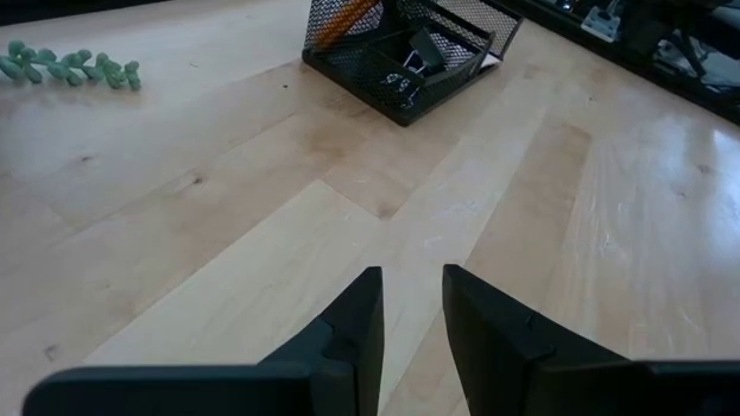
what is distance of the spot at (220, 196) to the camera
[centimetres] 19.1
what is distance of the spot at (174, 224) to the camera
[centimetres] 17.3
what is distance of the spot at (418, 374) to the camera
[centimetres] 15.9
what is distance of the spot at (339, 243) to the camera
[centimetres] 19.2
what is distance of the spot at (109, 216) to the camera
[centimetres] 16.7
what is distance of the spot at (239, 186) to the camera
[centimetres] 19.9
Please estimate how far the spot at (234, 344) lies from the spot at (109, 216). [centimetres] 8.1
